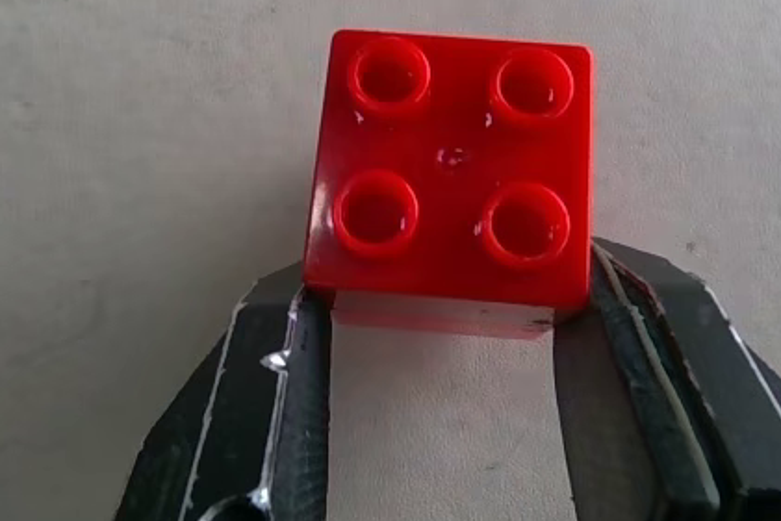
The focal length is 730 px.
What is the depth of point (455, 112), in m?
0.084
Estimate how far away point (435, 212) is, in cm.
8.1
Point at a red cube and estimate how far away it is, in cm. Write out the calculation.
Location: (448, 177)
Opposite edges: (314, 174), (591, 193)
Apparent size = √((591 - 314)² + (193 - 174)²) = 278 px
True size ≈ 3.1 cm
Depth = focal length · true size / apparent size = 730 · 3.1 / 278 = 8.1 cm
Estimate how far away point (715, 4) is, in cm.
12.9
